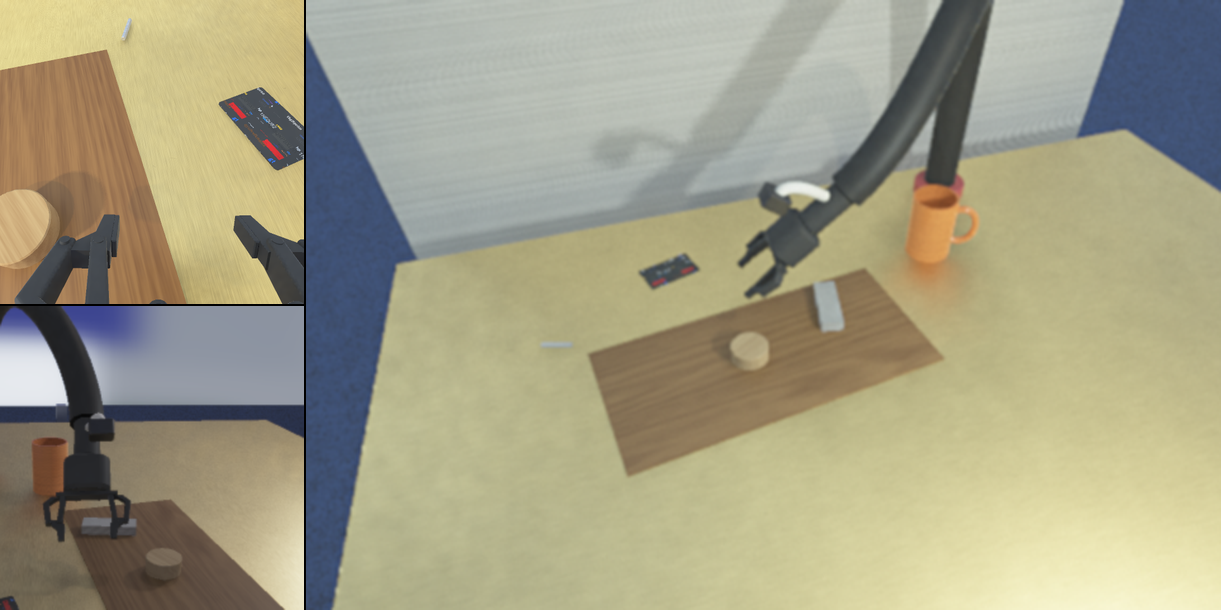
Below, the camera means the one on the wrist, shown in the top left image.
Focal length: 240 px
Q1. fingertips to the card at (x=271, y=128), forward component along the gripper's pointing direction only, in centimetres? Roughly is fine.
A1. About 10 centimetres.

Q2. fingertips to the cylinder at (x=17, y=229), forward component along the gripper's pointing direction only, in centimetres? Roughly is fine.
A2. About 2 centimetres.

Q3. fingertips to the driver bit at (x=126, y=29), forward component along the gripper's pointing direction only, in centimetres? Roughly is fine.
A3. About 23 centimetres.

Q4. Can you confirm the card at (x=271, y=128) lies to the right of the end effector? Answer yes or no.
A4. Yes.

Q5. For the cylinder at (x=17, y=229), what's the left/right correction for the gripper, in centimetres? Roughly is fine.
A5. Left: 10 centimetres.

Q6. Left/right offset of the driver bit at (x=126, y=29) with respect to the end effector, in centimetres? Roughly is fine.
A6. Left: 4 centimetres.

